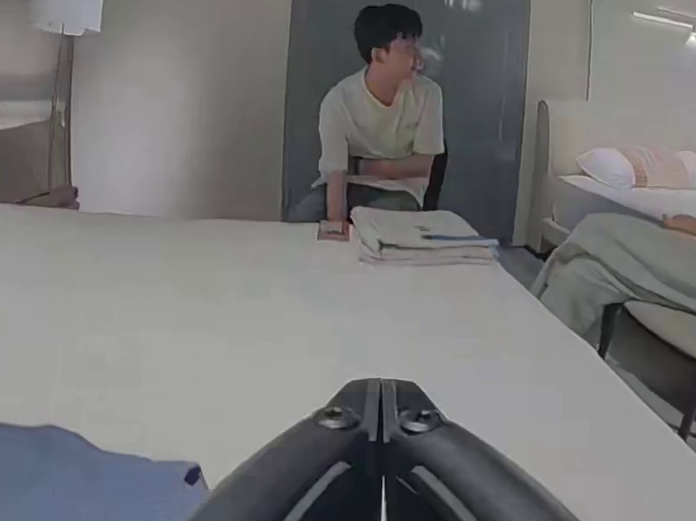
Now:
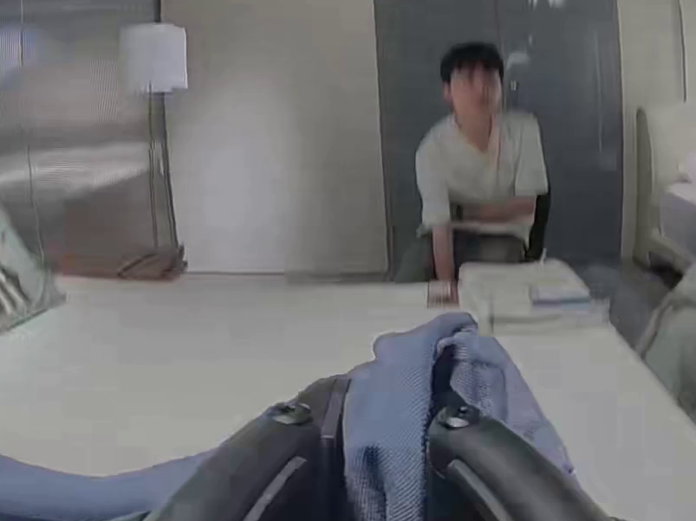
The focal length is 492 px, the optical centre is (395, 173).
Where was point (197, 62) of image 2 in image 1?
[111, 12]
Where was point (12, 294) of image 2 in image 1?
out of view
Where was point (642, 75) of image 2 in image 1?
[547, 73]
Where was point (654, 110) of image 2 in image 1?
[556, 104]
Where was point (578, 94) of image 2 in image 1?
[483, 84]
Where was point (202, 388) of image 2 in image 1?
[83, 287]
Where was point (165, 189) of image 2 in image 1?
[65, 137]
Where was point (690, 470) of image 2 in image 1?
[583, 374]
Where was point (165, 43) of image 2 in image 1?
out of view
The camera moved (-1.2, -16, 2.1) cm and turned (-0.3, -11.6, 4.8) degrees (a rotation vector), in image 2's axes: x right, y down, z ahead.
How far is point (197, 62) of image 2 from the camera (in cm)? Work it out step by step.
In image 1: (111, 12)
Lens distortion: too large to triangulate
Estimated depth ≈ 284.6 cm
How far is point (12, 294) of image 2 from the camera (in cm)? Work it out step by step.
In image 1: out of view, so can't triangulate
Estimated depth ≈ 100.4 cm
